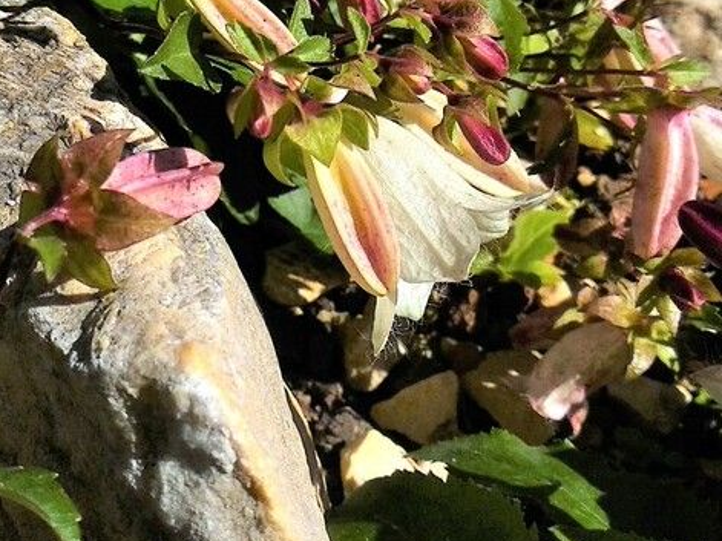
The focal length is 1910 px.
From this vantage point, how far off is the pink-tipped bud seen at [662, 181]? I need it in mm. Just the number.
487

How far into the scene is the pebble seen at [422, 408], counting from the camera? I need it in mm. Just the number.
540

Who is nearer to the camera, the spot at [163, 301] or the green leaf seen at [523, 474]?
spot at [163, 301]

